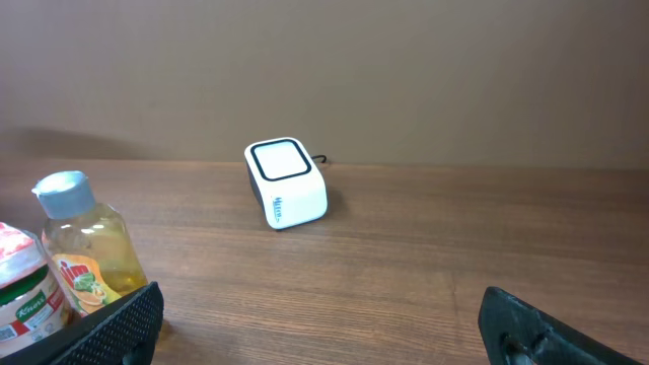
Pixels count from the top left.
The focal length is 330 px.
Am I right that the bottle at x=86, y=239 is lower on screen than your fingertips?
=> no
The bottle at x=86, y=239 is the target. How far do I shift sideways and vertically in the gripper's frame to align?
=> left by 17.5 centimeters and down by 6.9 centimeters
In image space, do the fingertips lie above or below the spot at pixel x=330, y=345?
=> above
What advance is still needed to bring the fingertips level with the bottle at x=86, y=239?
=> about 12.9 centimeters
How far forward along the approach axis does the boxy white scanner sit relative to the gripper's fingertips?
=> about 32.9 centimeters
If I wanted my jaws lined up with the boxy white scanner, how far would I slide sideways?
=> left by 4.7 centimeters
